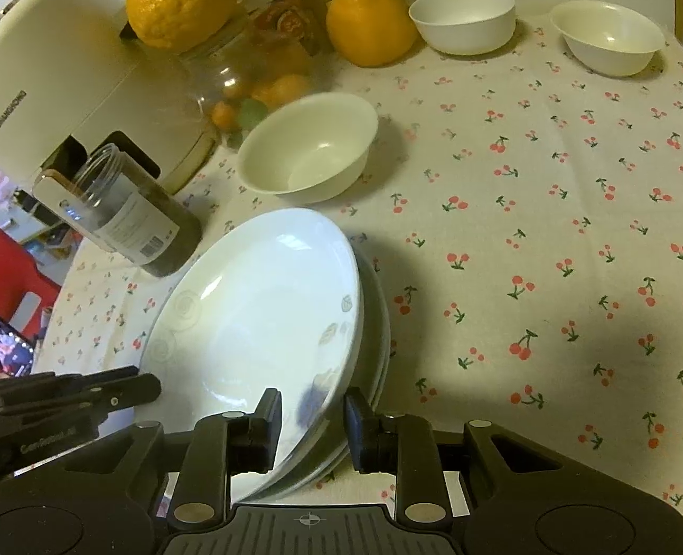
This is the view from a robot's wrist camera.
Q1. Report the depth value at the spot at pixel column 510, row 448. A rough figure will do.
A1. That's 8cm.

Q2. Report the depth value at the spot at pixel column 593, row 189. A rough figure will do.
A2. That's 22cm.

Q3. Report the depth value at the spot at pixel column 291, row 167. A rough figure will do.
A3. That's 33cm.

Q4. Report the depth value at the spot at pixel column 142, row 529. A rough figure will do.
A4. That's 5cm.

